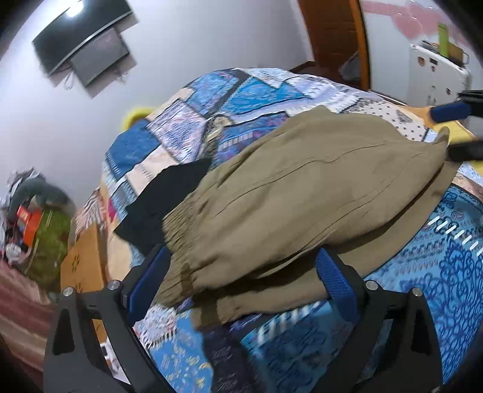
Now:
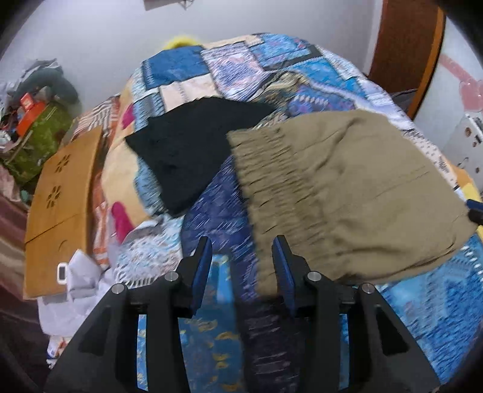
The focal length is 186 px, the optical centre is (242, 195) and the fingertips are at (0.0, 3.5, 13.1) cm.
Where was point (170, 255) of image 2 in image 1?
[169, 316]
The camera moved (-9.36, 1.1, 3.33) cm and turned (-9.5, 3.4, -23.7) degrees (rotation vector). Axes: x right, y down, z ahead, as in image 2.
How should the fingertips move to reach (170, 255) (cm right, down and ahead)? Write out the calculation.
In image 1: (169, 316)
Lens distortion: too large to triangulate
Depth ≈ 20.1 cm
Right of the camera ≈ -8.6 cm
Down from the camera ≈ 7.2 cm
Offset = (right, down, depth) − fingertips = (-8.6, 7.2, 20.1) − (0.0, 3.5, 13.1) = (-8.6, 3.7, 7.0) cm
Between the fingers? no
